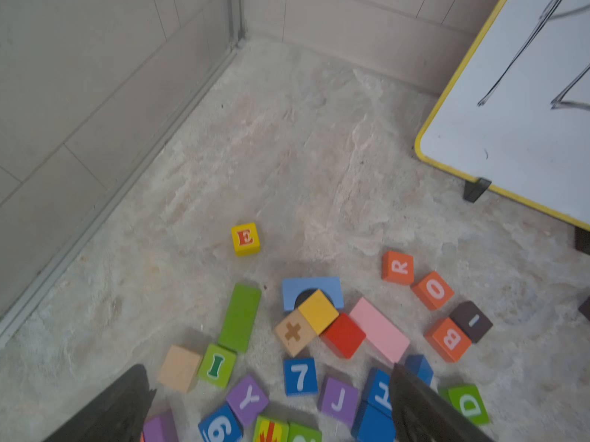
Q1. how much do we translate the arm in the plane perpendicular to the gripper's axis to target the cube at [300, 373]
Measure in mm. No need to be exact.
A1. 28 right, 126 down

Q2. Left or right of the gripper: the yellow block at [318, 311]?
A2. right

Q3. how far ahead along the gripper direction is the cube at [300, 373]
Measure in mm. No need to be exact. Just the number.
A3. 88

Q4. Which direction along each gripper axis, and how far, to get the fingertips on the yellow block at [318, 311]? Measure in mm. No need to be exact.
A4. 46 right, 84 down, 118 forward

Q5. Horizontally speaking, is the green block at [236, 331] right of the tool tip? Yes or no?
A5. no

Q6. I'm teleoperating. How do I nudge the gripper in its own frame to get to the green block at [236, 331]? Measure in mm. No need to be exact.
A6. 33 left, 103 down, 113 forward

